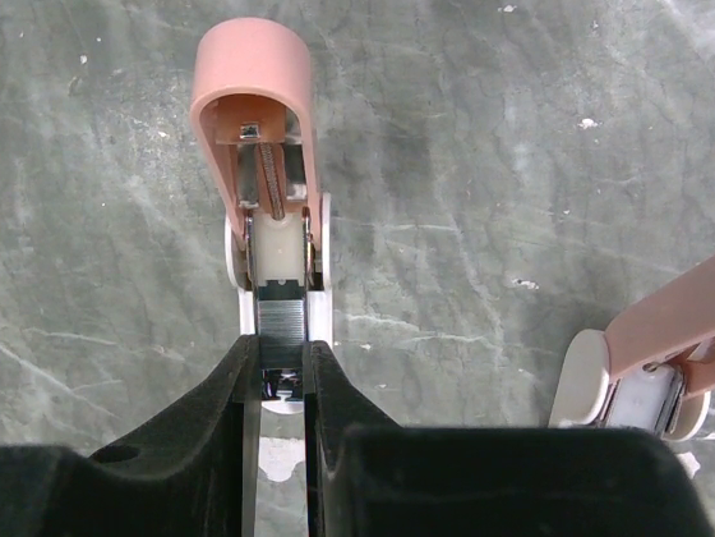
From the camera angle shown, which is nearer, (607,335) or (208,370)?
(607,335)

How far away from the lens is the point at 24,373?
0.578 ft

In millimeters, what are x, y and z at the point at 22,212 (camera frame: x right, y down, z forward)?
(-107, -18, 168)

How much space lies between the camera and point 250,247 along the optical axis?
0.14m

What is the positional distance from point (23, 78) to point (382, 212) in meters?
0.12

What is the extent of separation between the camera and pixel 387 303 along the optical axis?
169 millimetres

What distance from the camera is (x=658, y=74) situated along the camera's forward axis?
0.514 feet

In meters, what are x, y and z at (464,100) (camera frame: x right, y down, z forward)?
(0.029, -0.047, 0.159)

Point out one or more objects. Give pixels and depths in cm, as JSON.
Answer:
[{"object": "open stapler", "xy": [277, 252], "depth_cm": 14.8}, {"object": "staple strip", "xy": [281, 320], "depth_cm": 15.2}]

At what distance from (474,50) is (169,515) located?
0.477 feet

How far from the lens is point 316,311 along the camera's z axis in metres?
0.16

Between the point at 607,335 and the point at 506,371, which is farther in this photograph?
the point at 506,371

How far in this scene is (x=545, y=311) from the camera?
0.549 ft

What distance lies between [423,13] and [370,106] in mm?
28

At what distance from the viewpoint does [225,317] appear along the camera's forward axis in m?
0.17

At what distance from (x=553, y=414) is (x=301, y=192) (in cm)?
10.0

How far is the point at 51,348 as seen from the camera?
0.17 meters
